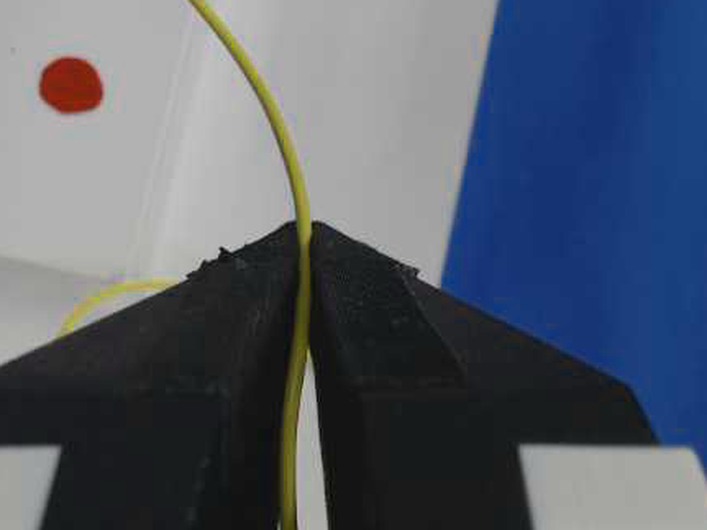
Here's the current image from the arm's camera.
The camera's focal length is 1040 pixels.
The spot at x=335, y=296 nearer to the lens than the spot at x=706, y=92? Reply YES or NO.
YES.
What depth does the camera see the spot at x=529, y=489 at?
Roughly 7.0 centimeters.
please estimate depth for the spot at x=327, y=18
Roughly 30.4 centimeters.
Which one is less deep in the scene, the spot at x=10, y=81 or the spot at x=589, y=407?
The spot at x=589, y=407.
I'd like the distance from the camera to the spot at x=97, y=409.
Roughly 7.4 centimeters.
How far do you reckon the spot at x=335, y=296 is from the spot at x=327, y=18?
Roughly 20.4 centimeters.
